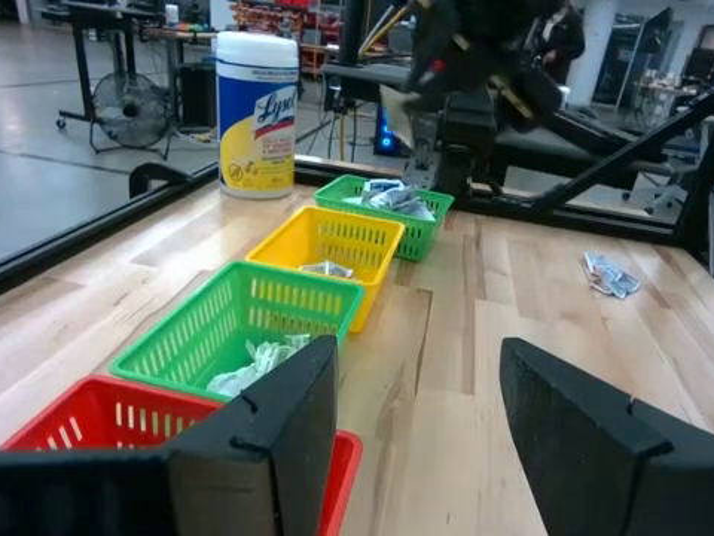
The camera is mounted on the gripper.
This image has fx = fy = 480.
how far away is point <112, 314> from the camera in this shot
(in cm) about 43.3 cm
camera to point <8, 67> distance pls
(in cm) about 435.5 cm
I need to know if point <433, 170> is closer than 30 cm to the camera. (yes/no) no
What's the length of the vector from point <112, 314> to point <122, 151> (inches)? about 122.3 in
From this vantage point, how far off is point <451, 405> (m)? about 0.371 m
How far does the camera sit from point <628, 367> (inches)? about 17.1 in
